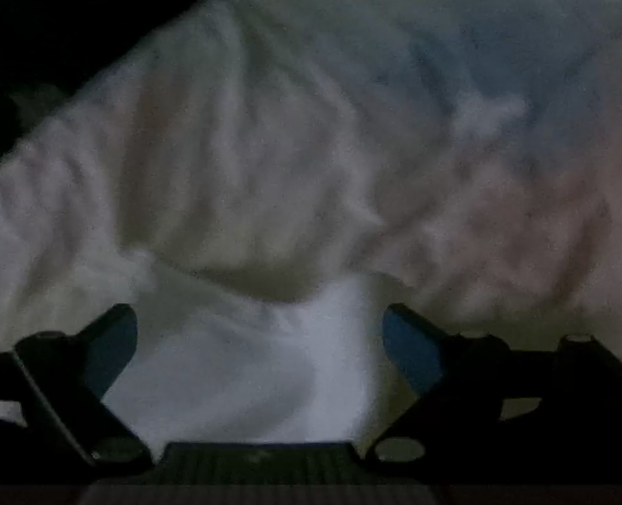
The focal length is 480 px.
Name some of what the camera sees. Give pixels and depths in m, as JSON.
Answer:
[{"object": "white garment", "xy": [252, 371], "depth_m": 0.253}]

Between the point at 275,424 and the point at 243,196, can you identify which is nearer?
the point at 275,424

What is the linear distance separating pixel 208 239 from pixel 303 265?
3.40 inches

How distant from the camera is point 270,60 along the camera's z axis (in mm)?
517

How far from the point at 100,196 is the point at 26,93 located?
1.08 m

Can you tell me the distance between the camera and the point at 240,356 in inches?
10.31

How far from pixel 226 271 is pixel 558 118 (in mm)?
269

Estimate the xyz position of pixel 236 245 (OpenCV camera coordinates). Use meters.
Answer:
(-0.053, -0.005, 0.342)

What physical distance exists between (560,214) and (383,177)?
12.9 cm

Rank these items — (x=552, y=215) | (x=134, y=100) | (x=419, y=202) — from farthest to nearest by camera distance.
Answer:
(x=134, y=100) → (x=419, y=202) → (x=552, y=215)

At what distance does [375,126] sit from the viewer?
378 mm

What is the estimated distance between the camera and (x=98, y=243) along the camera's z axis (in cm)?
38.5

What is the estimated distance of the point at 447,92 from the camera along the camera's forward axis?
377 millimetres

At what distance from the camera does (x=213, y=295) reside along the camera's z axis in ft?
0.99

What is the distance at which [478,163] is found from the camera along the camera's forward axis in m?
0.32

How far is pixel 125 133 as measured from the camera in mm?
489

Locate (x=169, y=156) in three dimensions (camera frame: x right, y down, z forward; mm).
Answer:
(-136, -92, 443)

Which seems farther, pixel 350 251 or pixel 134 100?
pixel 134 100
